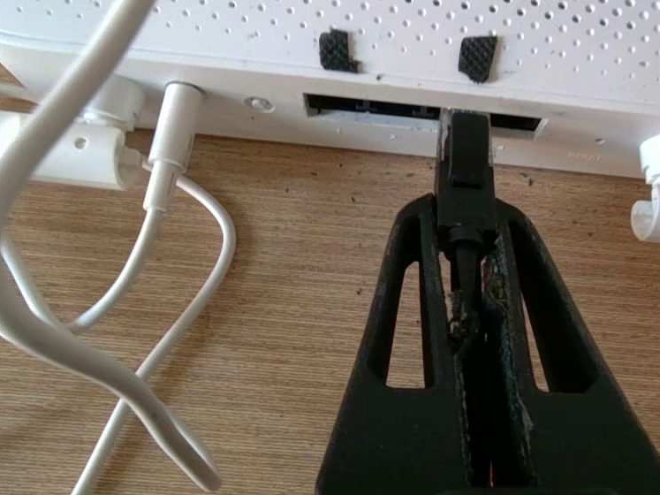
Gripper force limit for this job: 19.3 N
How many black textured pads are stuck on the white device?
Two
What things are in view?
White perforated device, white cables, black gripper, connectors, wood-grain surface
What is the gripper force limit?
19.3 N
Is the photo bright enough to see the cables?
Yes, it's well lit
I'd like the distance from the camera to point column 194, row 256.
roughly 15.4cm
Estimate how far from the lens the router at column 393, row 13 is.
roughly 12.6cm
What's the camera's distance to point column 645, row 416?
roughly 13.2cm
